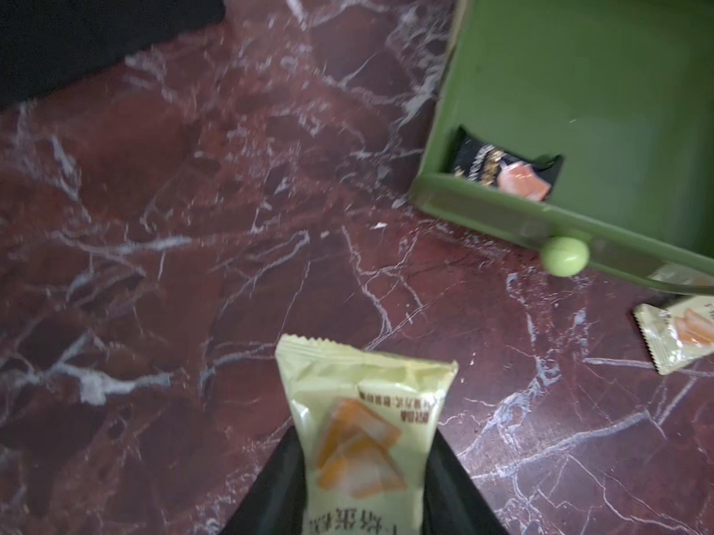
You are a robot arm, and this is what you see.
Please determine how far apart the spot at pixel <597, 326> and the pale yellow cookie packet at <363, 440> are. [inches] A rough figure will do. Just about 10 in.
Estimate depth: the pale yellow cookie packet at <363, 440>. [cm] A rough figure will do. Around 9 cm.
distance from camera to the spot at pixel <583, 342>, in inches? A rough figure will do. Somewhere near 10 in.
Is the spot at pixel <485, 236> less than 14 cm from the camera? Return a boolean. false
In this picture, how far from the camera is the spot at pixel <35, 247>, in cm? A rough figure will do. 25 cm.
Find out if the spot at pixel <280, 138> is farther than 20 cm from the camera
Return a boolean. true
